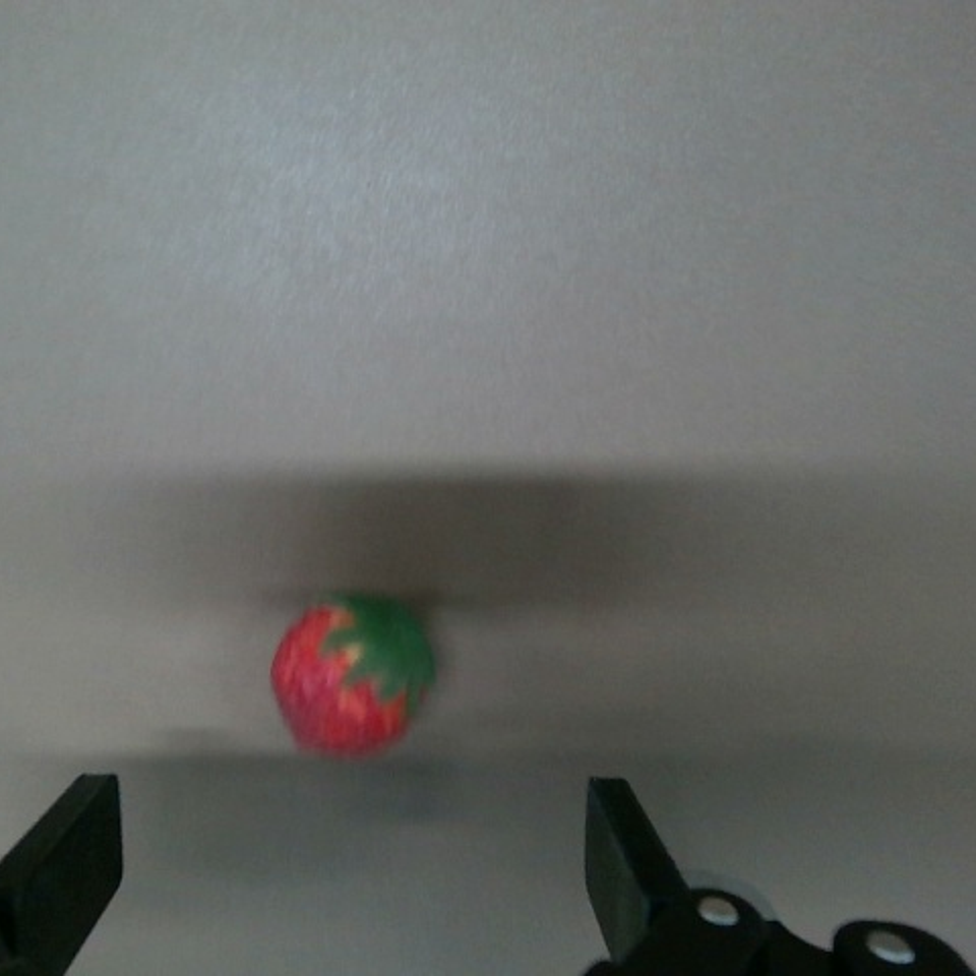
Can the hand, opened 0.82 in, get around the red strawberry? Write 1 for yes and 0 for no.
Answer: 0
